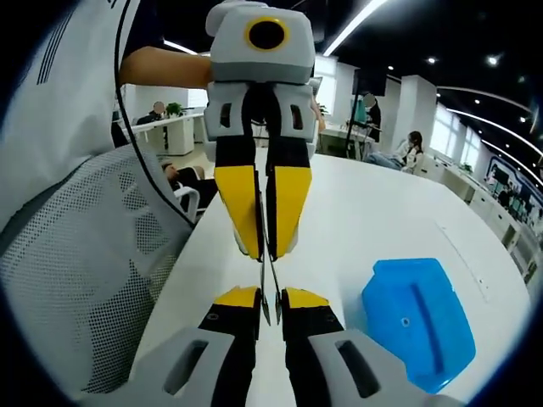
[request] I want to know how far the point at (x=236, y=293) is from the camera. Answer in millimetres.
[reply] Approximately 92 millimetres
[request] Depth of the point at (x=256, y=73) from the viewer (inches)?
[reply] Approximately 4 inches
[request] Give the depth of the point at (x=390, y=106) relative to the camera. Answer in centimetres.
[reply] Approximately 326 centimetres
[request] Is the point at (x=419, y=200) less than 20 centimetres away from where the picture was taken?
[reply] No
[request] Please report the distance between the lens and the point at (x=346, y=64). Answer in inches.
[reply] Approximately 120 inches
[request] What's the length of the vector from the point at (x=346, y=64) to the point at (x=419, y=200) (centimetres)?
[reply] Approximately 451 centimetres
